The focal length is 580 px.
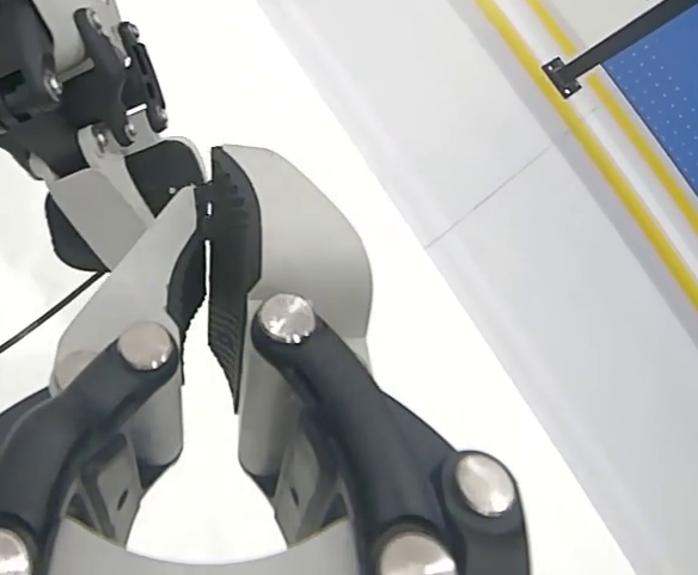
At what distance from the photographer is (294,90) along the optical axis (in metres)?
0.509

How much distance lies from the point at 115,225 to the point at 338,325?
4.08 inches

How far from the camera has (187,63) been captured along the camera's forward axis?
1.485 ft

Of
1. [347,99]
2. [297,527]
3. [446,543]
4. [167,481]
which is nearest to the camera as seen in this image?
[446,543]

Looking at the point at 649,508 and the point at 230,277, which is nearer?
the point at 230,277

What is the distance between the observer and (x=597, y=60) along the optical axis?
4.870 feet

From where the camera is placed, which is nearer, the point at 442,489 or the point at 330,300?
the point at 442,489

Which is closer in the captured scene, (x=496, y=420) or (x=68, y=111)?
(x=68, y=111)

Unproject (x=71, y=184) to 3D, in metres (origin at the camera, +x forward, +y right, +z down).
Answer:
(0.158, -0.081, -0.027)

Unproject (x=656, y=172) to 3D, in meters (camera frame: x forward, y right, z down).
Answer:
(1.749, 0.854, -0.318)

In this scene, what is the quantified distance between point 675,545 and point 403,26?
1.422 metres

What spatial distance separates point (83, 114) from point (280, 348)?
11.1cm

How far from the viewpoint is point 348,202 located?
50.7 cm

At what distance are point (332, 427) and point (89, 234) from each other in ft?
0.410

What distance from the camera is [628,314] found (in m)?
1.768

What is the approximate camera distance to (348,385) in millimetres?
81

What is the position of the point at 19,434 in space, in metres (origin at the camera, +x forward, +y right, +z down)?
(0.069, -0.040, 0.019)

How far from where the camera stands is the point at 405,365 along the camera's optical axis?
0.496 metres

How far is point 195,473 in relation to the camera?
15.07 inches

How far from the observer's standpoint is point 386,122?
1378 millimetres

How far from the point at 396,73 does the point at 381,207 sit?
1.009 metres

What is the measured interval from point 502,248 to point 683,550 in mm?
833

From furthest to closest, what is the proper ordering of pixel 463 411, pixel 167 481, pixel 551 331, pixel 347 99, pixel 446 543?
pixel 551 331
pixel 347 99
pixel 463 411
pixel 167 481
pixel 446 543
